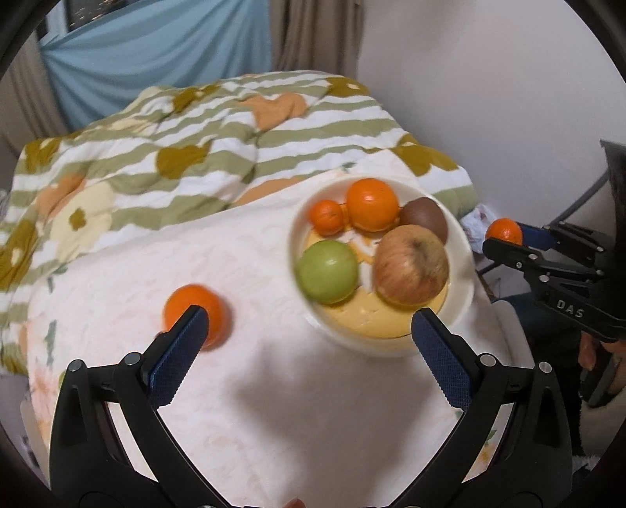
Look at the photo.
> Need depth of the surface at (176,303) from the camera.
173 millimeters, roughly.
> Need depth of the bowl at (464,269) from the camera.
219 millimeters, roughly.
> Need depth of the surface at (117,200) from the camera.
498 millimeters, roughly.
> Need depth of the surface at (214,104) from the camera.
745 millimeters, roughly.
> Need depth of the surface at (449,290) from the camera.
223 millimeters, roughly.
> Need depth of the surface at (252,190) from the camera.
520 millimeters, roughly.
